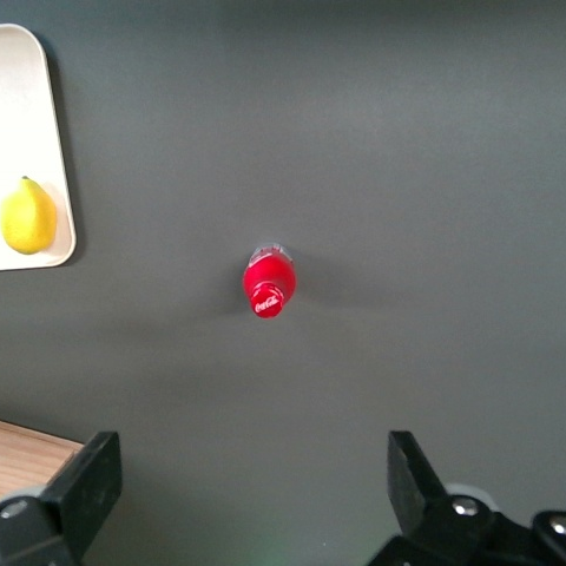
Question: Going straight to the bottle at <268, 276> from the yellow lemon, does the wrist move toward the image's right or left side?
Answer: right

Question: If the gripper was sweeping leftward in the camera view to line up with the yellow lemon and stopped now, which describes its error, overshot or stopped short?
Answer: stopped short

